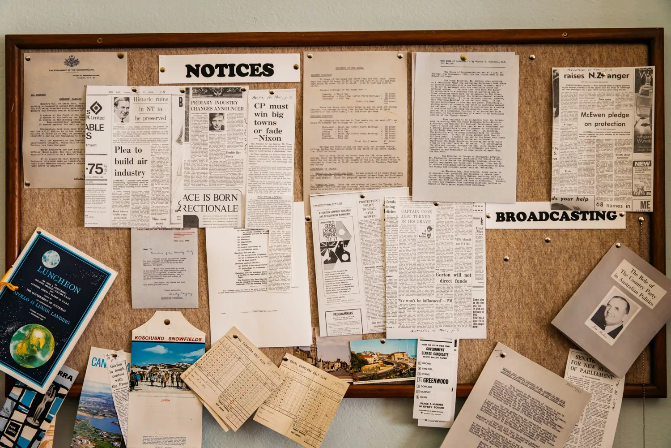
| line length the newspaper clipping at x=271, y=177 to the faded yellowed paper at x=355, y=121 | 0.198 meters |
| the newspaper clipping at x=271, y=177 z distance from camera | 0.983 meters |
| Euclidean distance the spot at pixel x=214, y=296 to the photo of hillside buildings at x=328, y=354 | 0.254 meters |
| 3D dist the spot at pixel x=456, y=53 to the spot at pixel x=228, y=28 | 0.452 meters |
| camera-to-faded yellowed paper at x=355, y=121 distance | 0.980 meters |
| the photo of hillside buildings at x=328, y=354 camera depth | 0.991 meters |
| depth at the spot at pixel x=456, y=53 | 0.975 meters |
